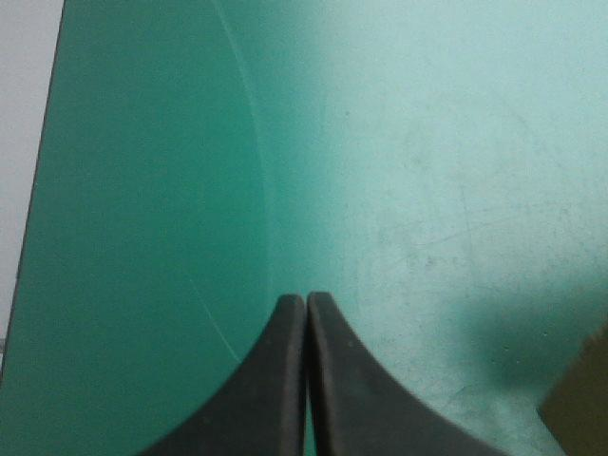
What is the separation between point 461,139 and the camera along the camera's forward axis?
38.3 centimetres

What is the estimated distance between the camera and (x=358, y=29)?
0.417 m

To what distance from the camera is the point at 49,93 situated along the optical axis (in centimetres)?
41.4

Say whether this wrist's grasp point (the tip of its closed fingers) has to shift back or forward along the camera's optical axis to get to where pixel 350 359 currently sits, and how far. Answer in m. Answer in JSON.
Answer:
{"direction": "back", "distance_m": 0.036}

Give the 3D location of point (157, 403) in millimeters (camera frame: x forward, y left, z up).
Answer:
(338, 102, -142)

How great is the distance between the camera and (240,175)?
0.383 metres

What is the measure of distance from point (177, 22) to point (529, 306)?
37.4 cm

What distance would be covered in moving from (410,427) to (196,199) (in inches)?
13.08

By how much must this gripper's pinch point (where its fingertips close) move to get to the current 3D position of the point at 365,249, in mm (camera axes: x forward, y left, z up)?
(241, -48, -3)

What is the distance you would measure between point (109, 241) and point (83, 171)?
0.066 meters

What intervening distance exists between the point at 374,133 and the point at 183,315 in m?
0.209

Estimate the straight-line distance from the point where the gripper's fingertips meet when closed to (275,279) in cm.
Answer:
24.1

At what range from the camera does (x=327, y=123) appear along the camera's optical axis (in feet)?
1.289

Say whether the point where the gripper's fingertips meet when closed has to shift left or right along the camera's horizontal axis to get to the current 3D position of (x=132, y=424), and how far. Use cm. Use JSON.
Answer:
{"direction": "left", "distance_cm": 12.0}

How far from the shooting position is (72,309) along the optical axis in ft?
1.177

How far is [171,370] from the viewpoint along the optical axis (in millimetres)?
344

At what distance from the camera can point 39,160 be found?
1.293 ft

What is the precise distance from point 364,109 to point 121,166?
0.679 ft

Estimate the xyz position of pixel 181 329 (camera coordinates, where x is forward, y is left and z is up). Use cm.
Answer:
(35.2, 8.8, -9.3)

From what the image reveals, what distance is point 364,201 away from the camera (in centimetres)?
37.2

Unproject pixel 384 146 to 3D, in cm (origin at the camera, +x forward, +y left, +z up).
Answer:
(38.4, -6.9, 4.7)

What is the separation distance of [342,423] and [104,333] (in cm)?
33.2
